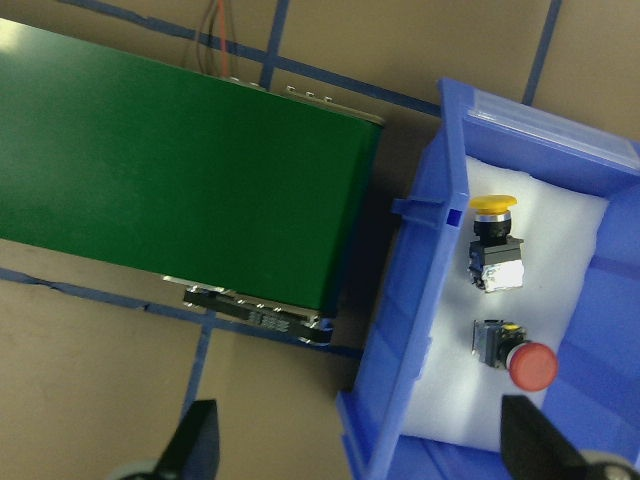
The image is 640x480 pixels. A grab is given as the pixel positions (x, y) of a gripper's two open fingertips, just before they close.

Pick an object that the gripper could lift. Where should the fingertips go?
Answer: [[492, 383], [536, 324]]

